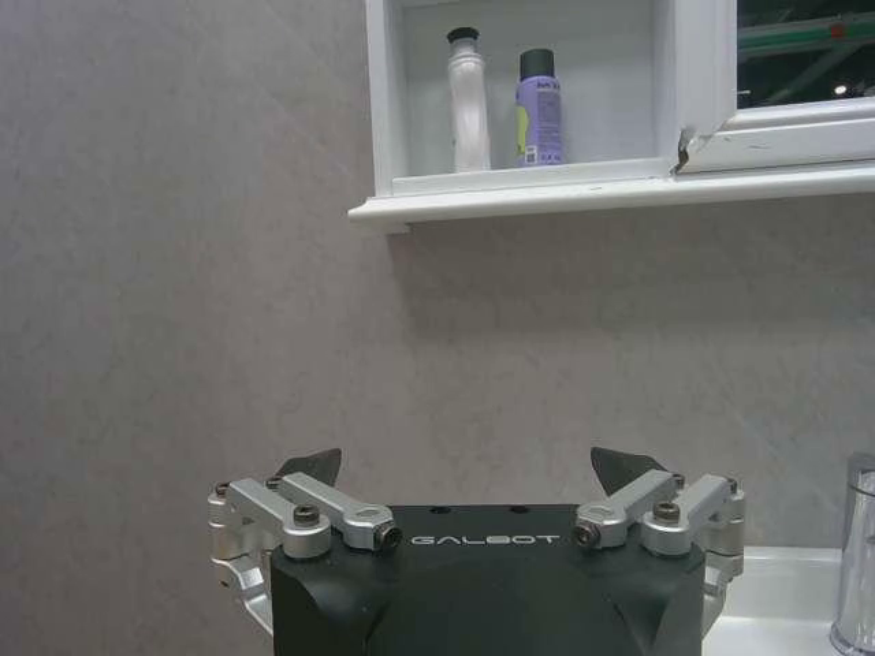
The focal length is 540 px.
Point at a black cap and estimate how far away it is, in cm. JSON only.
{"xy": [536, 62], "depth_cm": 50.3}
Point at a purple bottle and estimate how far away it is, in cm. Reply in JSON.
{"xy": [539, 101], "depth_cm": 50.3}
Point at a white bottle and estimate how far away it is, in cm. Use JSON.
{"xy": [466, 62], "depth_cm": 50.6}
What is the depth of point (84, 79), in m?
0.643
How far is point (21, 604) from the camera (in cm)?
72.7
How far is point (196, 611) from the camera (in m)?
0.691
